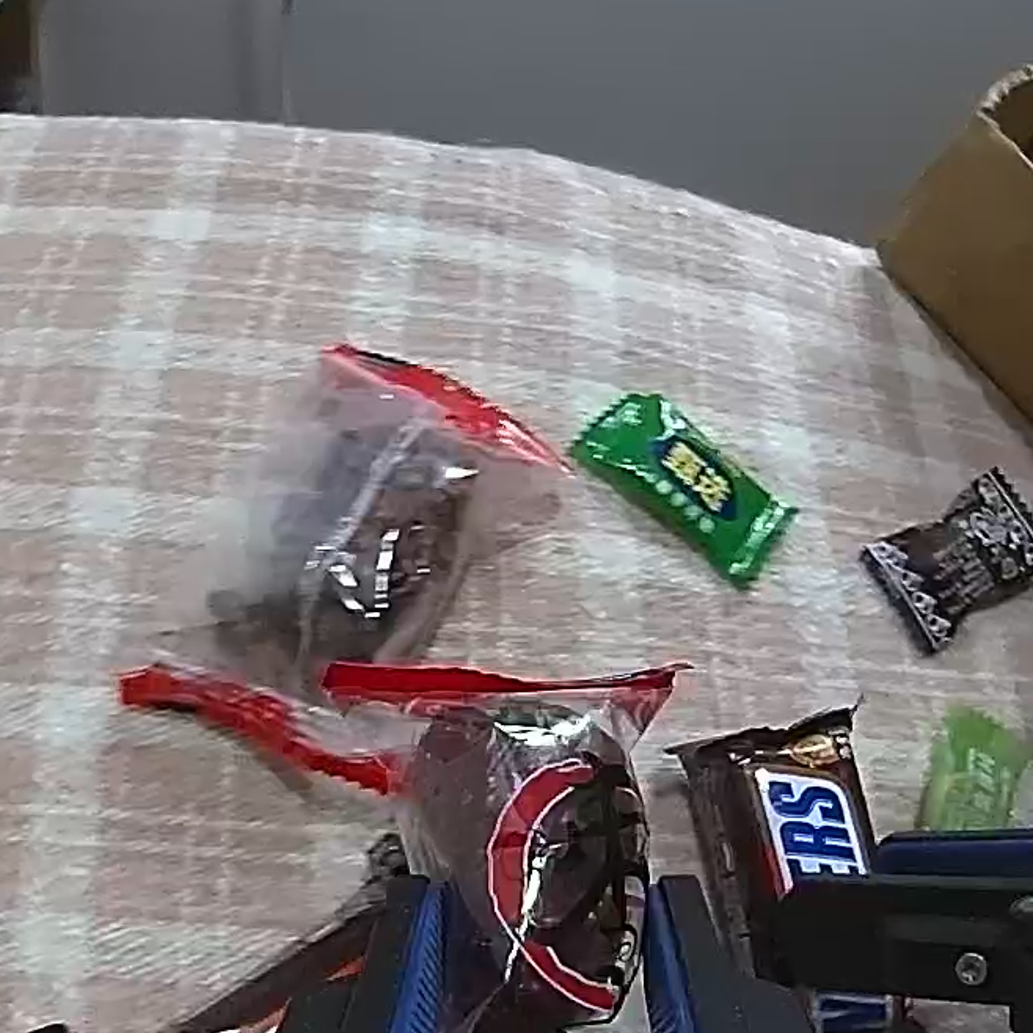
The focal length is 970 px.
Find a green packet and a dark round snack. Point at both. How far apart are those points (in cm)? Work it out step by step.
Green packet: pixel (636, 445), depth: about 19.3 cm
Dark round snack: pixel (523, 799), depth: about 11.2 cm
Difference across the image: about 6.3 cm
Depth difference = 19.3 - 11.2 = 8.1 cm
Straight-line distance = sqrt(difference across the image^2 + depth difference^2) = sqrt(6.3^2 + 8.1^2) = 10.3 cm
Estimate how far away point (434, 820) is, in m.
0.120
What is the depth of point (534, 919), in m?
0.106
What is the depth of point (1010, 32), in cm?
51.8
